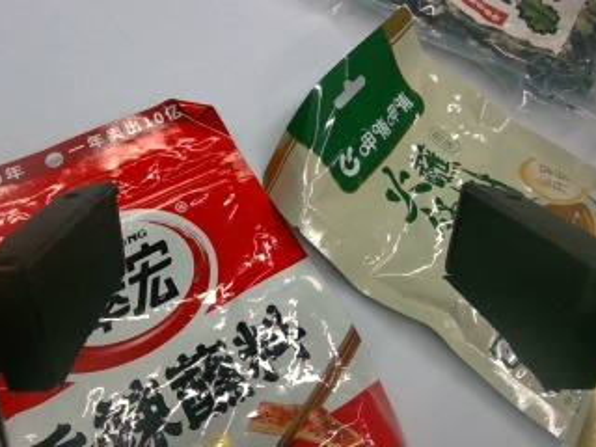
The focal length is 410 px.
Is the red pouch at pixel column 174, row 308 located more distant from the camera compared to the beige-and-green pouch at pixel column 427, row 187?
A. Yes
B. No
B
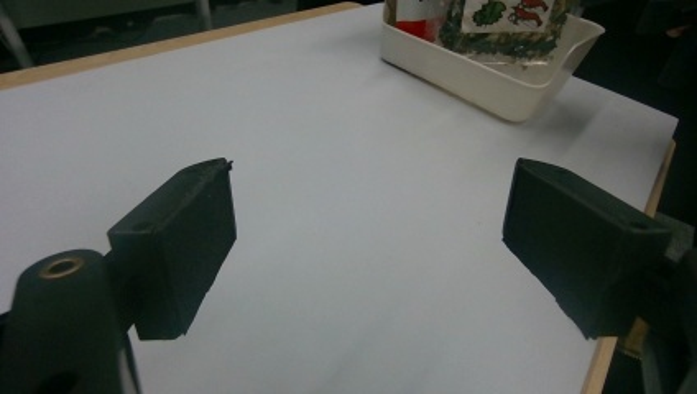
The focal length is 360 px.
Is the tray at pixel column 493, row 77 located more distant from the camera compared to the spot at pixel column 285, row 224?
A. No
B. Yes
B
